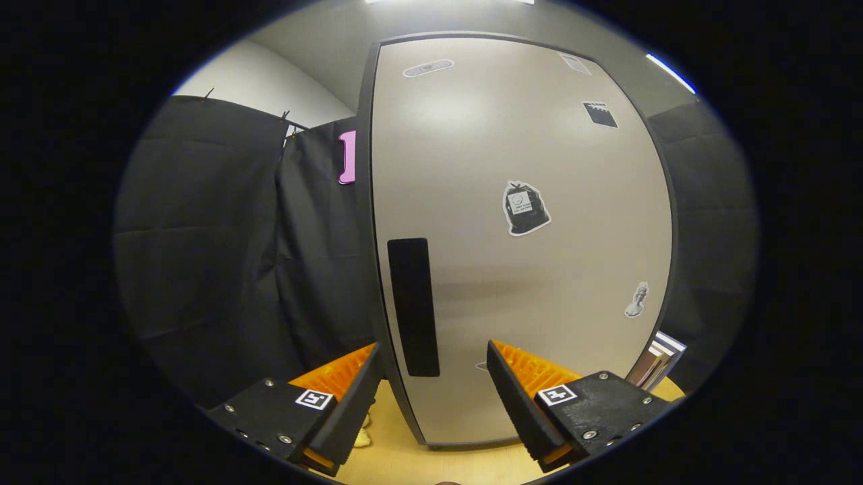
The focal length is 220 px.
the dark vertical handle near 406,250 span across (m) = 0.03
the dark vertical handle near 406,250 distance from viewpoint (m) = 0.17
